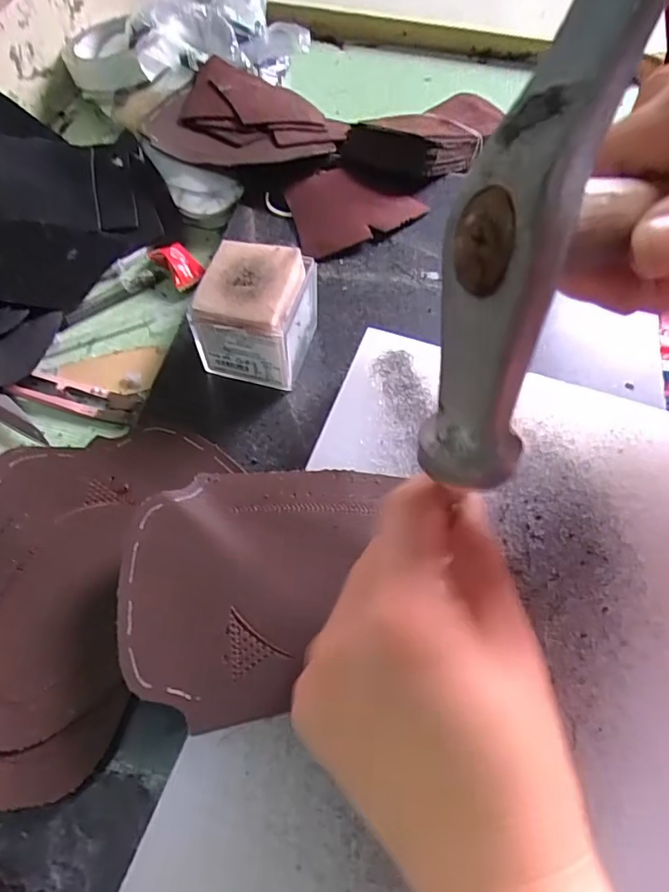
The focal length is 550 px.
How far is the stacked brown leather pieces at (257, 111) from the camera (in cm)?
43.5
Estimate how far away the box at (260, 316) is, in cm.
30.9
